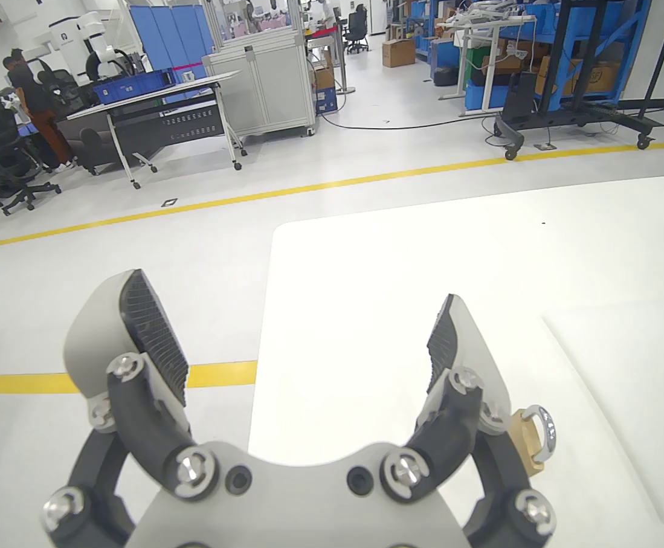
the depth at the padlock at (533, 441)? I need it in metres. About 0.229 metres
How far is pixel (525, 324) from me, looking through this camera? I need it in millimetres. About 327 millimetres
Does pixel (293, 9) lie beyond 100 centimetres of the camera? Yes
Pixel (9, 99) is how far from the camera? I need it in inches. About 113.0 inches
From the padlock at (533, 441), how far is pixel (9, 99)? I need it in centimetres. About 535.0 centimetres
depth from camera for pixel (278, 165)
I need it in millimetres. About 2519 millimetres
